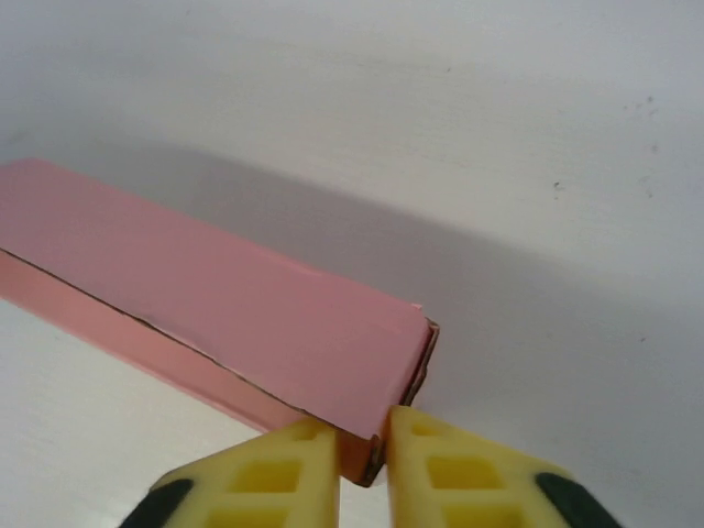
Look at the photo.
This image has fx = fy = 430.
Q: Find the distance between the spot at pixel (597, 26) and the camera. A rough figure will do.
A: 244 mm
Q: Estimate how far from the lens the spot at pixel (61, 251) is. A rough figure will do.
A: 112 mm
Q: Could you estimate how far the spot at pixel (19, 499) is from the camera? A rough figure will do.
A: 195 mm
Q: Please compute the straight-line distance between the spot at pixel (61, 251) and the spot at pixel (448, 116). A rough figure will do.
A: 197 mm
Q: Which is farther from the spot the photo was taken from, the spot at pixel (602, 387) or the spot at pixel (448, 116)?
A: the spot at pixel (448, 116)
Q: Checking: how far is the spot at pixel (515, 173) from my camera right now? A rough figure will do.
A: 221 mm
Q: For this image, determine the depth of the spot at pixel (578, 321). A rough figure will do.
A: 192 mm
